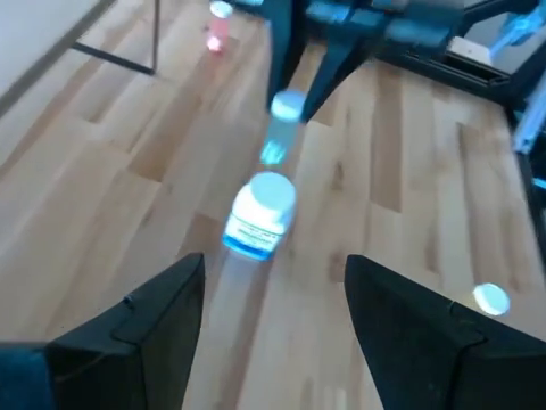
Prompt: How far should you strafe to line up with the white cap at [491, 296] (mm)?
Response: Best guess: 203 mm to the right.

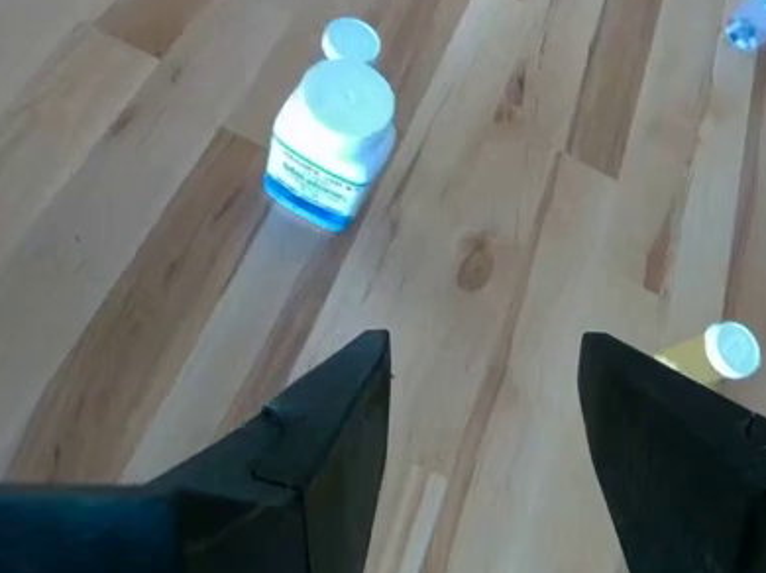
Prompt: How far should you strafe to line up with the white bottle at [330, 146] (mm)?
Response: Best guess: 55 mm to the left.

